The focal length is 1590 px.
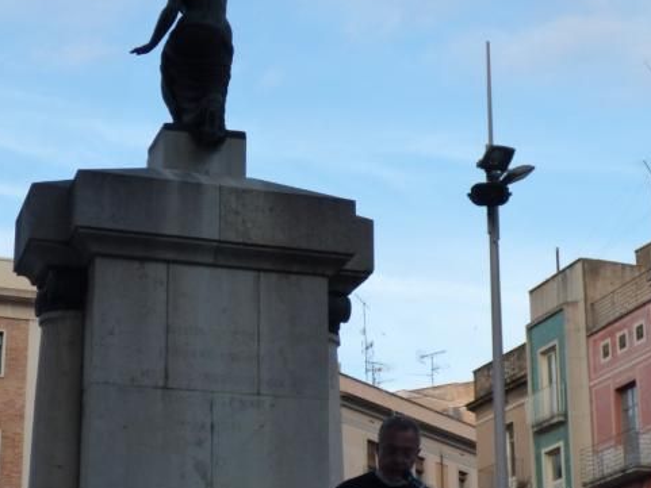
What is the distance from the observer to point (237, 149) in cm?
1090

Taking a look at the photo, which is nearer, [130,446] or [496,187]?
[130,446]

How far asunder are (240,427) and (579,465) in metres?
37.7

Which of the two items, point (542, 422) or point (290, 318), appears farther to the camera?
point (542, 422)

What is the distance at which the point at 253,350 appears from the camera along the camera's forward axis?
990 centimetres

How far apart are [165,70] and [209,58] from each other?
1.13ft

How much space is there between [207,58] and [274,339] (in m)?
2.21

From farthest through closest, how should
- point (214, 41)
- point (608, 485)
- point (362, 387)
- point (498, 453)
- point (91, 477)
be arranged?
point (362, 387) > point (608, 485) > point (498, 453) > point (214, 41) > point (91, 477)

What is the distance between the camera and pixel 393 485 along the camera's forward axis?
7.13 m

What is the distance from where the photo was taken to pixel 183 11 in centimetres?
1107

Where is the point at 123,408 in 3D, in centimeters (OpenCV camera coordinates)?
(-121, 99, 948)

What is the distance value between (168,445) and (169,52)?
9.79 feet

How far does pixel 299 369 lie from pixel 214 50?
8.00 feet

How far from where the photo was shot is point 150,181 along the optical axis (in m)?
9.99

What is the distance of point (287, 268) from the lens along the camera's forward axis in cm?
1019

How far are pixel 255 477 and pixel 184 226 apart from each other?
1623 mm

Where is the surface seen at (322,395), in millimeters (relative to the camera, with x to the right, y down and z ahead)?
(-17, 952, 9982)

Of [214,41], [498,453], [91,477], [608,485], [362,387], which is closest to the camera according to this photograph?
[91,477]

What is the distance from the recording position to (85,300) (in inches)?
395

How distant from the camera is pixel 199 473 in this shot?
949 cm

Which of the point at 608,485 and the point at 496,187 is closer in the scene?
the point at 496,187

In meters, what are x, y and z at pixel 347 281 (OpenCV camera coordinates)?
(0.15, 0.26, 10.96)

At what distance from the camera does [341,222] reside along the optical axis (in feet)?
34.0
